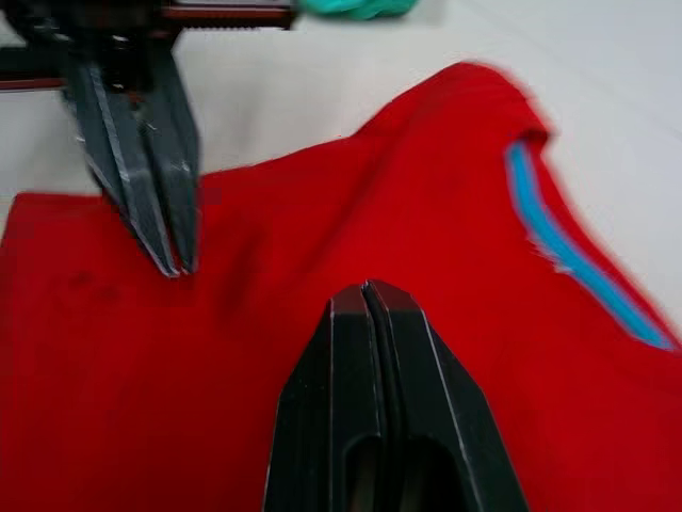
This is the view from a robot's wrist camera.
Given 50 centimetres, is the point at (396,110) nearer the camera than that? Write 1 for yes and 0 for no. 1
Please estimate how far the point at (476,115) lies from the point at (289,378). Approximately 17.8 centimetres.
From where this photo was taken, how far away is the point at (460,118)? Approximately 20.2 centimetres.
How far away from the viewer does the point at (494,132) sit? Approximately 20.3 centimetres.
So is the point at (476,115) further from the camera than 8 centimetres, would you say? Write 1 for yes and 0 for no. 1
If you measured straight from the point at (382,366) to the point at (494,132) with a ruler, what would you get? Approximately 17.4 centimetres.
